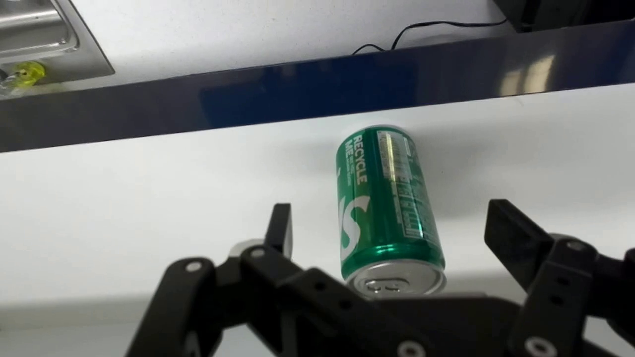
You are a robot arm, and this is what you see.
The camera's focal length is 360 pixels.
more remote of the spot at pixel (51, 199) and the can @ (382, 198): The spot at pixel (51, 199)
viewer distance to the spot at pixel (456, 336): 8 cm
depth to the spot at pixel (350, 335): 7 cm
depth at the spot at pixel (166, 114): 27 cm
